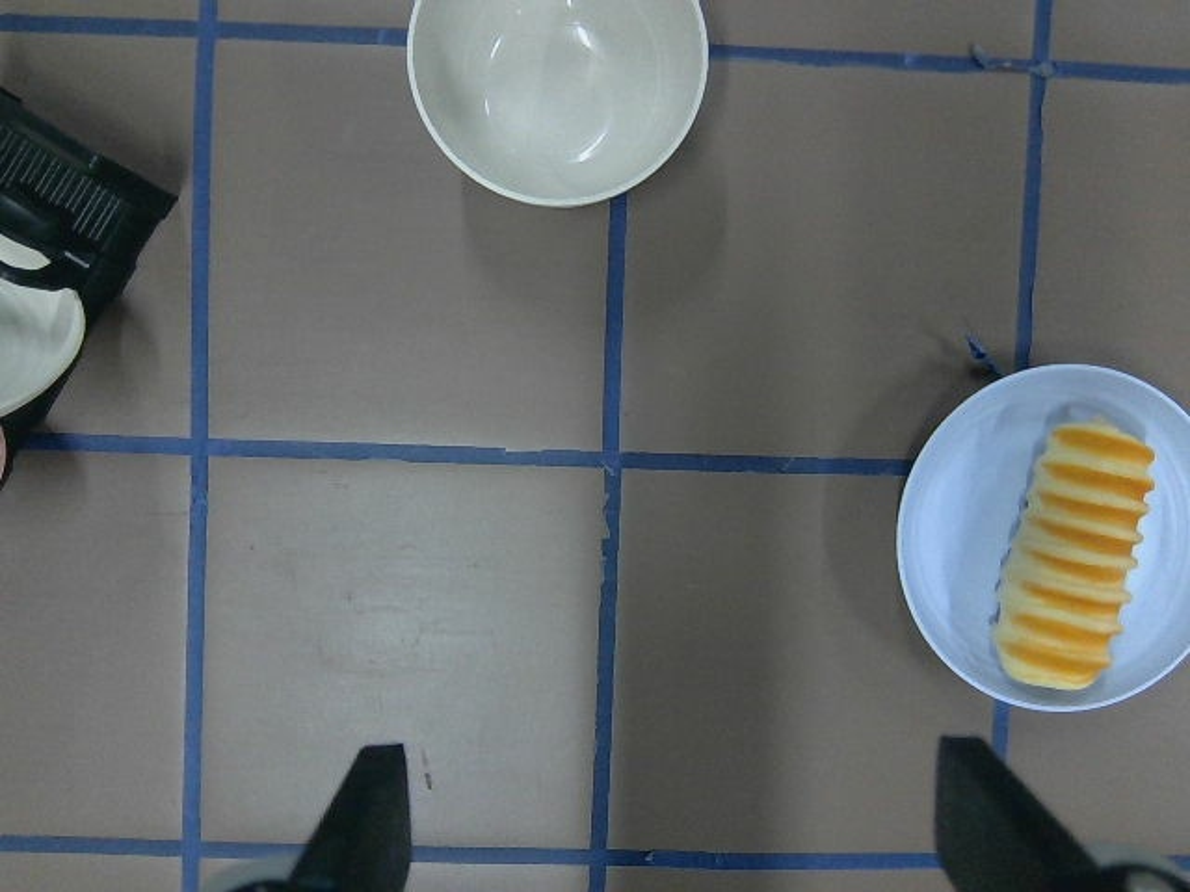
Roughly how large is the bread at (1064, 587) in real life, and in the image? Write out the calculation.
Real size ~ 15.1 cm
Edge pixels: (1040, 684), (1106, 423)
Size in the image = sqrt((1106 - 1040)**2 + (684 - 423)**2) = 269 px
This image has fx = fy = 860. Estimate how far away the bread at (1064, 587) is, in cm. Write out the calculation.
Depth = focal length * real size / size in the image = 860 * 15.1 / 269 = 48.3 cm
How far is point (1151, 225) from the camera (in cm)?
51.2
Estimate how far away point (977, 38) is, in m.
0.504
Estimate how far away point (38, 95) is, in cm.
48.7
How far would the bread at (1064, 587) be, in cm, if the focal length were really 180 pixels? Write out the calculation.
Depth = focal length * real size / size in the image = 180 * 15.1 / 269 = 10.1 cm
